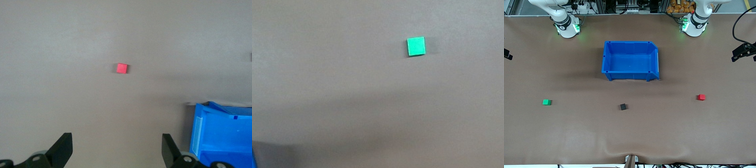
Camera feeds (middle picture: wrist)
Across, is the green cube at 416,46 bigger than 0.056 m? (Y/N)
N
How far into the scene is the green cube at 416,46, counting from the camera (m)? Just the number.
0.533
